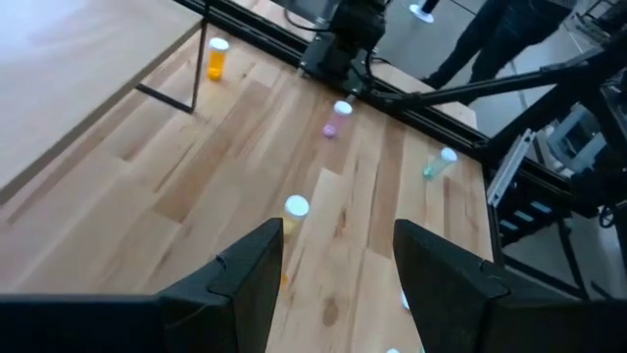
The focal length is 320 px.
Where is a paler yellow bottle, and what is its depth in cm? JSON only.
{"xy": [218, 44], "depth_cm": 46.9}
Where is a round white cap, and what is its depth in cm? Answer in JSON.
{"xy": [449, 156], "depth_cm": 52.4}
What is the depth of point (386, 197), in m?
0.502
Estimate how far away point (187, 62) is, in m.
0.509
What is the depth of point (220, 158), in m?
0.431
